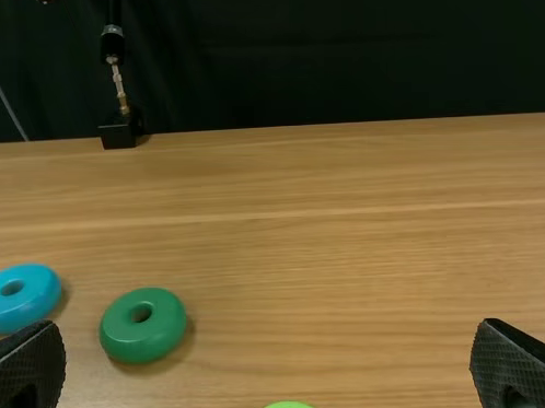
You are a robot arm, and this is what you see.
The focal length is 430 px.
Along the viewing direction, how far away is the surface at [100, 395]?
Approx. 0.264 m
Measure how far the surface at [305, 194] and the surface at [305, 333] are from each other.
Approx. 0.187 m
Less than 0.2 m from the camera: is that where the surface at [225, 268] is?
No
